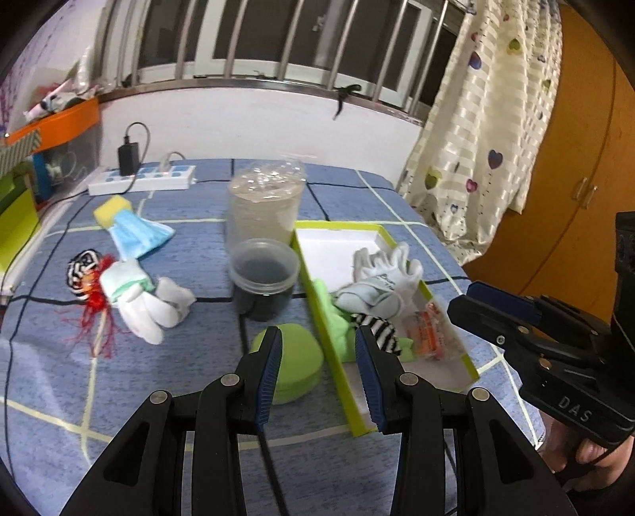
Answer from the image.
Q1. how far between the point at x=391, y=404 and the point at x=206, y=339
A) 42 cm
B) 85 cm
C) 20 cm
A1. C)

Q2. What's the camera's distance to the point at x=211, y=276?
A) 3 cm
B) 6 cm
C) 28 cm
D) 13 cm
A2. C)

Q3. quick q: the point at x=206, y=339 under 44 cm from the cam?
A) Yes
B) No
A3. A)

Q4. How far apart are the point at x=188, y=265 and the point at x=477, y=170 in real space, point to point?
A) 161 cm
B) 87 cm
C) 47 cm
A4. B)

Q5. The point at x=391, y=404 or the point at x=188, y=265, farther from camera?
A) the point at x=391, y=404
B) the point at x=188, y=265
A5. B)

Q6. How far away from the viewer does the point at x=477, y=170 sit?
A) 364 cm
B) 205 cm
C) 65 cm
D) 116 cm
A6. C)

